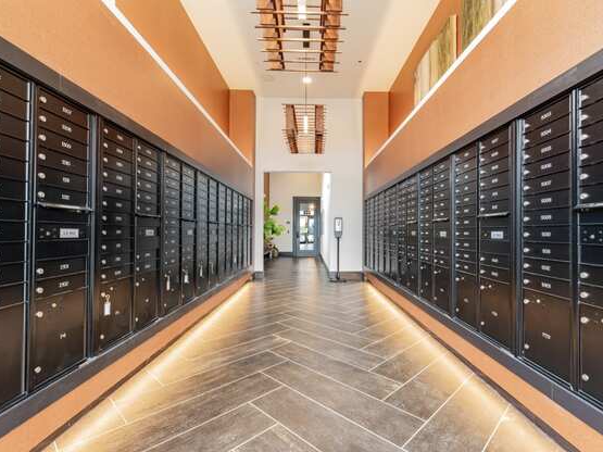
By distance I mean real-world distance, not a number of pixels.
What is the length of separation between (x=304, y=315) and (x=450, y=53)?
10.4ft

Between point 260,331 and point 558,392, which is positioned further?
point 260,331

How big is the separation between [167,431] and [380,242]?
393 cm

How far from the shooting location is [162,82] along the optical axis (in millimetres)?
2400

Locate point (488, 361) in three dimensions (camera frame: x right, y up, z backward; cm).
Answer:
(113, -82, -183)

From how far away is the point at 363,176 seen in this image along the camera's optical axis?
6.52 meters

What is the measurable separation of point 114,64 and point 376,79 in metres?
5.07

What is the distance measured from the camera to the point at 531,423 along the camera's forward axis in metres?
1.44

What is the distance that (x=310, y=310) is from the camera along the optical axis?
3725 mm

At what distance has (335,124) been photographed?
6.74 meters

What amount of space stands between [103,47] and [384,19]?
12.4 ft

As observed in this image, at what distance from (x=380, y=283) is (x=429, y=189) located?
2.37 metres

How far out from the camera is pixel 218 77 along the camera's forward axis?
5.57 meters

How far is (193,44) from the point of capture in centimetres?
430

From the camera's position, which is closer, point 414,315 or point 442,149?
point 442,149

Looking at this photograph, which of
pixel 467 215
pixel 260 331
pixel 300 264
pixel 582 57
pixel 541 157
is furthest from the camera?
pixel 300 264

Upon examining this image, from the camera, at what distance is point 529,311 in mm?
1497

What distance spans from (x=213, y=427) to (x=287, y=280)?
4.63 m

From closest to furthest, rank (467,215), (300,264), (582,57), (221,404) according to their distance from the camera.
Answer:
1. (582,57)
2. (221,404)
3. (467,215)
4. (300,264)

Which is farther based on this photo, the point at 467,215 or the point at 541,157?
the point at 467,215

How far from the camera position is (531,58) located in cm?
145

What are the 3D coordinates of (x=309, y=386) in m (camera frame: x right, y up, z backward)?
(0.05, -0.96, -1.87)

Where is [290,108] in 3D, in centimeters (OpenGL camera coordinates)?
(-18, 214, -563)
